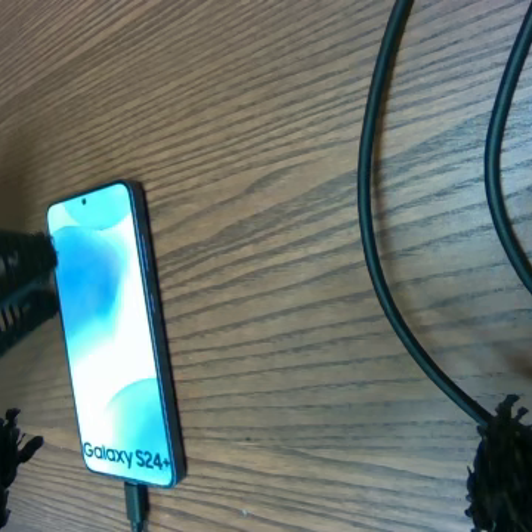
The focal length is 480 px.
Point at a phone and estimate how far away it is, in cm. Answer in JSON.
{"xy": [98, 220], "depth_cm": 25.3}
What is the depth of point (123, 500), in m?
0.275
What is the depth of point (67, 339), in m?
0.278
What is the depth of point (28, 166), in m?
0.297
